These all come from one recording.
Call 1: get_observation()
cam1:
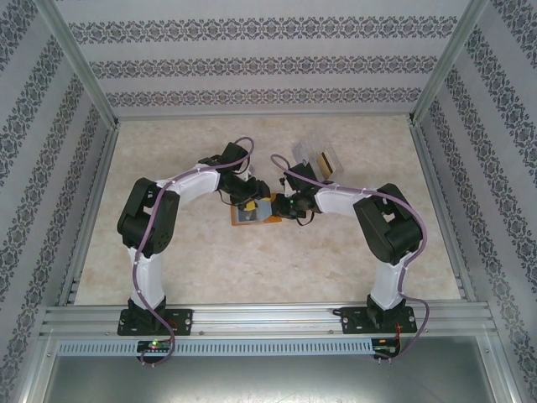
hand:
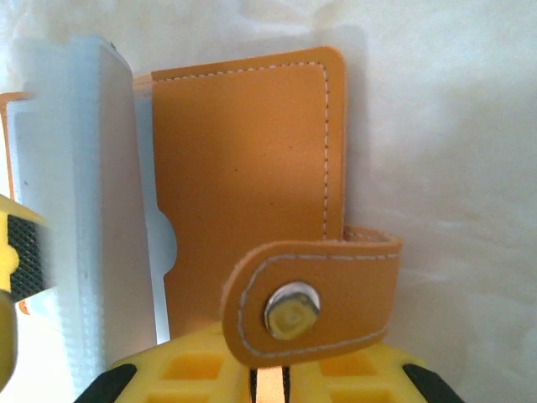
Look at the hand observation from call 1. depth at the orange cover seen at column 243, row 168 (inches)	3.4
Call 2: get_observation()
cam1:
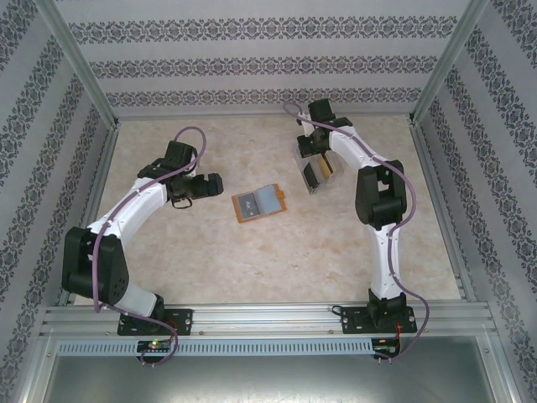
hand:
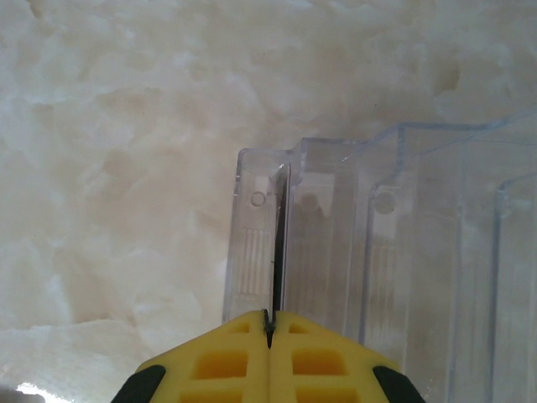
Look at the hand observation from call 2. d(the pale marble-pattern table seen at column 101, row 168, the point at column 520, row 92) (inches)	8.4
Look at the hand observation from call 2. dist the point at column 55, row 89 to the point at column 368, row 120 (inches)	6.4
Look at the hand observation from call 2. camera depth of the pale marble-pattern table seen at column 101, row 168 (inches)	6.6
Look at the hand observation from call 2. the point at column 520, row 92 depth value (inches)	6.3
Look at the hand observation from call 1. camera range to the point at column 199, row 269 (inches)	3.7
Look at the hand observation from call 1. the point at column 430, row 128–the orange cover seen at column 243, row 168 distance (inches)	1.8
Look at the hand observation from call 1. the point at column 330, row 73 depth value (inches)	2.9
